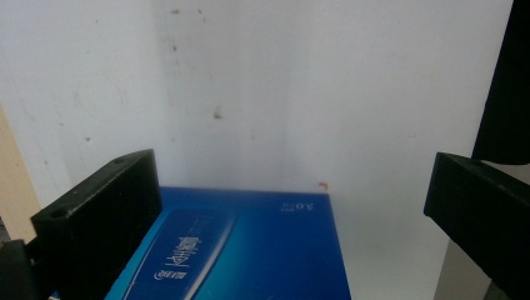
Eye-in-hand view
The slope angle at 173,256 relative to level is 90°.
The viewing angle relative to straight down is 22°.
